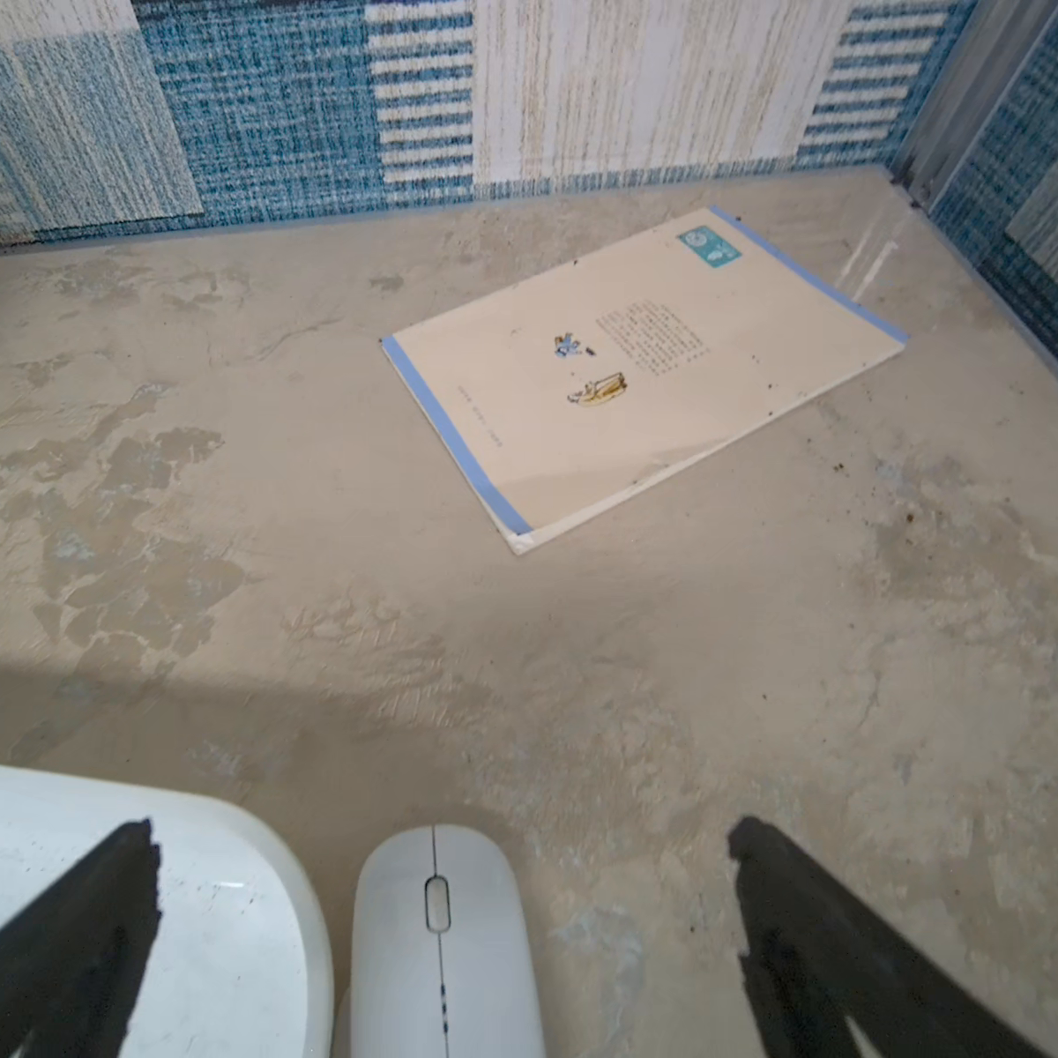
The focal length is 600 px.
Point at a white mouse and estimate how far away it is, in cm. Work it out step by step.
Position in the image: (441, 957)
Edges: (353, 941), (527, 941)
Apparent span = 527 - 353 = 174 px
Real span ~ 5.7 cm
Distance = focal length * real span / apparent span = 600 * 5.7 / 174 = 19.7 cm
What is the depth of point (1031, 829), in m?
0.22
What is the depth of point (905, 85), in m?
0.44
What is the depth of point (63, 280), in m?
0.42
